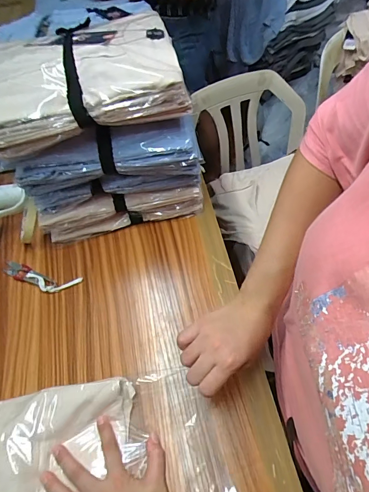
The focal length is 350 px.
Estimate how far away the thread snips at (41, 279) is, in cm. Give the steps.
Edges: (6, 266), (81, 282)
Real size ≈ 12.0 cm
Size in pixels = sqrt((81 - 6)^2 + (282 - 266)^2) = 77 px
Distance = focal length * real size / size in pixels = 350 * 12.0 / 77 = 54.5 cm
